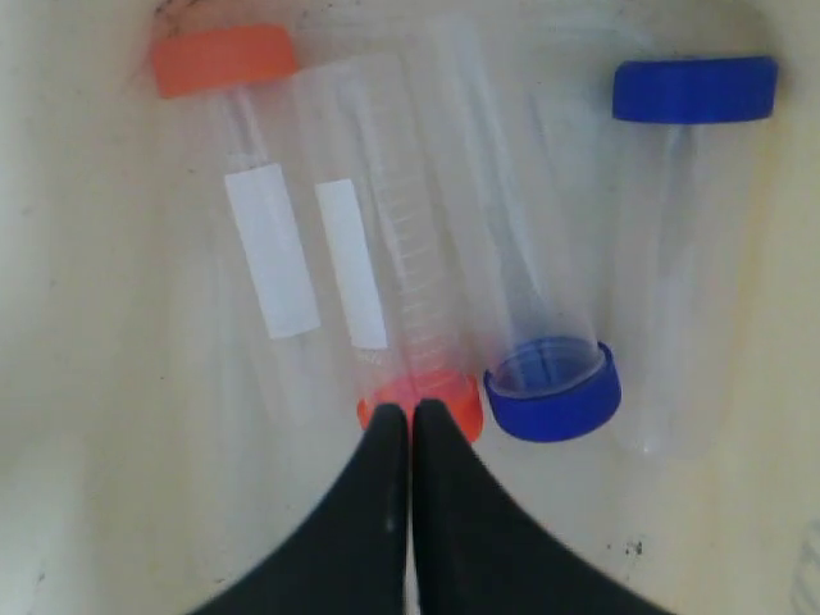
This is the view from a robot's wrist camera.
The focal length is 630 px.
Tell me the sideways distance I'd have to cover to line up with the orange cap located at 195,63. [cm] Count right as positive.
-4.8
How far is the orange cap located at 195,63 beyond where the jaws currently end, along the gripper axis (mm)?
56
